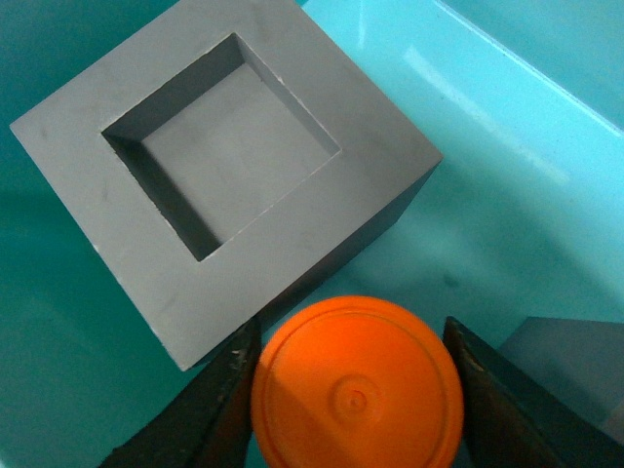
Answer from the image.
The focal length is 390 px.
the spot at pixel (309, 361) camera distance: 3.3 inches
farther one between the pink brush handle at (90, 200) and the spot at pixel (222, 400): not in the image
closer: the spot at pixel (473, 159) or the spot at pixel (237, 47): the spot at pixel (237, 47)
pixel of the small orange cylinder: (355, 385)
